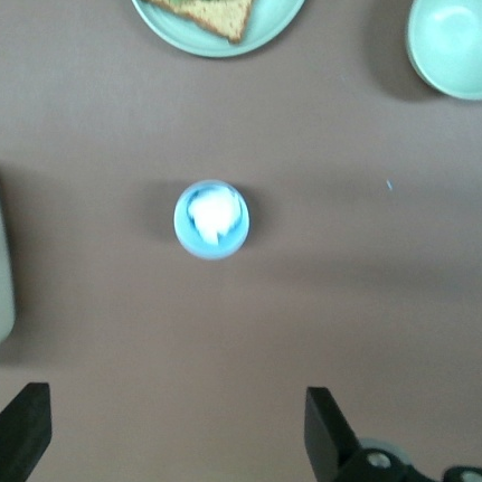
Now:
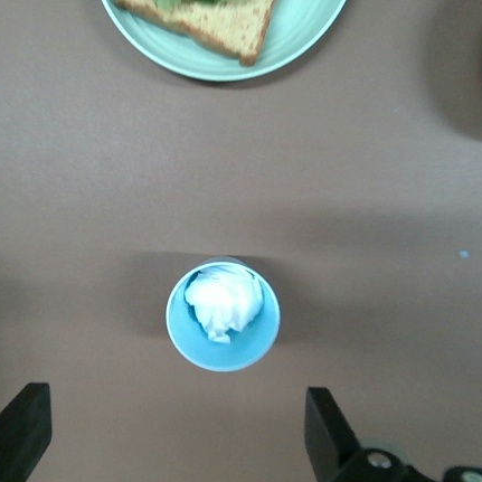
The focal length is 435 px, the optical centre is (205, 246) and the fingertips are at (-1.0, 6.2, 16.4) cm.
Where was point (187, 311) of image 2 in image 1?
[189, 222]
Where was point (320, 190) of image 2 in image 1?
[285, 136]
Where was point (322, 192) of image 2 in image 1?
[287, 137]
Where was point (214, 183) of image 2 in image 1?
[209, 131]
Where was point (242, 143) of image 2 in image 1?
[230, 102]
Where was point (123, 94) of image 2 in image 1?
[144, 64]
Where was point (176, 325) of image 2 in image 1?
[181, 231]
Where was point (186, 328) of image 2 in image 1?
[188, 233]
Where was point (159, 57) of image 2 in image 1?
[170, 38]
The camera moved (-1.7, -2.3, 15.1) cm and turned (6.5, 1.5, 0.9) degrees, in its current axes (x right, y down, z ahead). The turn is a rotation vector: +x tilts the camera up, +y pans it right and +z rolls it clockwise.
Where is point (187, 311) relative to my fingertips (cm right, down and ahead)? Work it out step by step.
In image 1: (189, 222)
Lens distortion: small
Without the rotation = (189, 222) rotated by (-6.5, -1.5, -0.9) degrees = (178, 272)
Parallax in y = 272 - 311 = -39 px
Pixels from centre = 272 - 246 = 26 px
Depth = (focal length * move down - pixels from centre * move ahead) / parallax = (435 * (-2.3) - 26 * 15.1) / (-39) = (-1000.5 - 392.6) / (-39) = -1393.1 / (-39) = 35.7 cm
Right of the camera = (x - centre x) * depth / focal length = (187 - 205) * 35.7 / 435 = -1.5 cm
Down from the camera = (y - centre y) * depth / focal length = (311 - 246) * 35.7 / 435 = 5.3 cm
From the fingertips = (right, down, depth) - fingertips = (-1.5, 5.3, 35.7) - (-1.0, 6.2, 16.4) = (-0.5, -0.9, 19.3) cm
Between the fingers? no
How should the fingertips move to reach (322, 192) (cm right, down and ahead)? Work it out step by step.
In image 1: (287, 137)
Lens distortion: small
Without the rotation = (287, 137) rotated by (-6.5, -1.5, -0.9) degrees = (272, 187)
Parallax in x = 272 - 322 = -50 px
Pixels from centre = 272 - 205 = 67 px
Depth = (focal length * move right - pixels from centre * move ahead) / parallax = (435 * (-1.7) - 67 * 15.1) / (-50) = (-739.5 - 1011.7) / (-50) = -1751.2 / (-50) = 35.0 cm
Right of the camera = (x - centre x) * depth / focal length = (322 - 205) * 35.0 / 435 = 9.4 cm
Down from the camera = (y - centre y) * depth / focal length = (192 - 246) * 35.0 / 435 = -4.3 cm
From the fingertips = (right, down, depth) - fingertips = (9.4, -4.3, 35.0) - (-1.0, 6.2, 16.4) = (10.4, -10.5, 18.6) cm
Between the fingers? no
